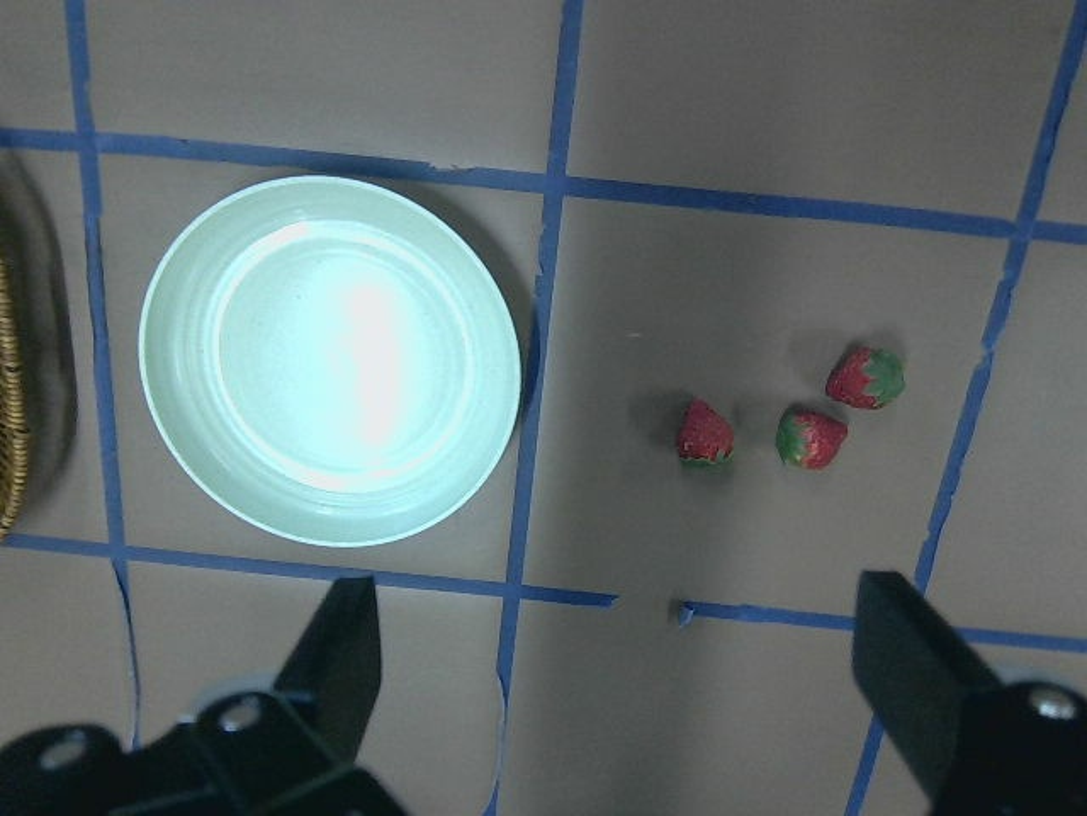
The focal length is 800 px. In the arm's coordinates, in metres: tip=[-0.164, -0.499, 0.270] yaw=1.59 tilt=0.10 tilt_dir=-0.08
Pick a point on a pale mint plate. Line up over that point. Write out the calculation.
Pale mint plate: pixel (330, 361)
Going straight down, the gripper lands at: (594, 323)
Gap right in the image: about -0.142 m
Gap up in the image: about -0.017 m
Image right, in the arm's axes = (cos(yaw), sin(yaw)) = (cos(1.59), sin(1.59)) = (-0.019, 1.000)
Image up, in the arm's axes = (-sin(yaw), cos(yaw)) = (-1.000, -0.019)
Move = gap right * image right + gap up * image up = -0.142 * (-0.019, 1.000) + (-0.017) * (-1.000, -0.019) = (0.020, -0.142) m
Goal = tip + move = (-0.164, -0.499) + (0.020, -0.142) = (-0.144, -0.641) m
Length of the move = sqrt(0.020^2 + (-0.142)^2) = 0.143 m
Already lined up (within 0.02 m)? 0.143 >= 0.02, so no
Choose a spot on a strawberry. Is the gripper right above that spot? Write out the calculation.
Strawberry: pixel (867, 381)
Going straight down, the gripper lands at: (594, 323)
Gap right in the image: about 0.136 m
Gap up in the image: about -0.027 m
Image right, in the arm's axes = (cos(yaw), sin(yaw)) = (cos(1.59), sin(1.59)) = (-0.019, 1.000)
Image up, in the arm's axes = (-sin(yaw), cos(yaw)) = (-1.000, -0.019)
Move = gap right * image right + gap up * image up = 0.136 * (-0.019, 1.000) + (-0.027) * (-1.000, -0.019) = (0.024, 0.137) m
Goal = tip + move = (-0.164, -0.499) + (0.024, 0.137) = (-0.140, -0.362) m
Length of the move = sqrt(0.024^2 + 0.137^2) = 0.139 m
Lined up (within 0.02 m)? 0.139 >= 0.02, so no
